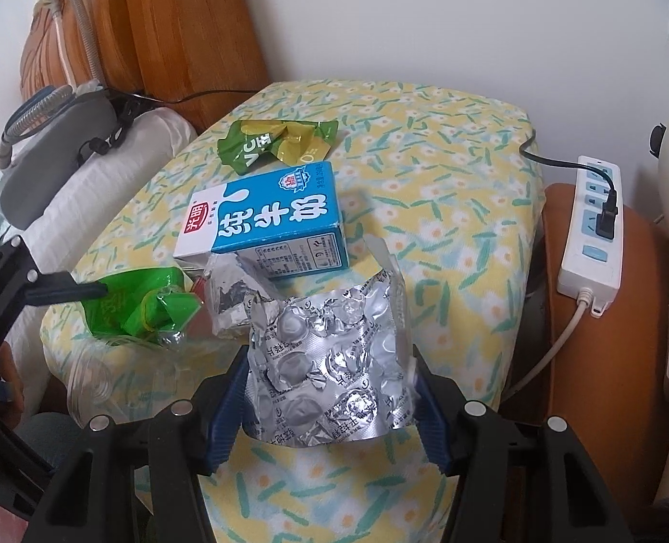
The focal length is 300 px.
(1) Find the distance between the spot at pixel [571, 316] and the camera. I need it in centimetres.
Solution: 18.9 cm
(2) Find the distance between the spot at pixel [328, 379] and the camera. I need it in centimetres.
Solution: 8.8 cm
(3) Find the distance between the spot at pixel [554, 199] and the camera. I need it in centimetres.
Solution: 27.5 cm
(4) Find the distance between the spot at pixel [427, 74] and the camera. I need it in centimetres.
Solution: 33.9 cm
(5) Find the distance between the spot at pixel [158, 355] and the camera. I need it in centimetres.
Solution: 17.2 cm
